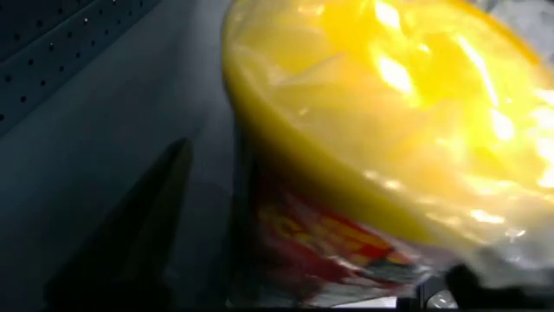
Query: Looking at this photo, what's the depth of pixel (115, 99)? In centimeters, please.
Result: 29.3 cm
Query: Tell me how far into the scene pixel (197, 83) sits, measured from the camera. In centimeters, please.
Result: 32.7 cm
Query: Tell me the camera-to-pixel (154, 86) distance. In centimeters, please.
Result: 31.3 cm
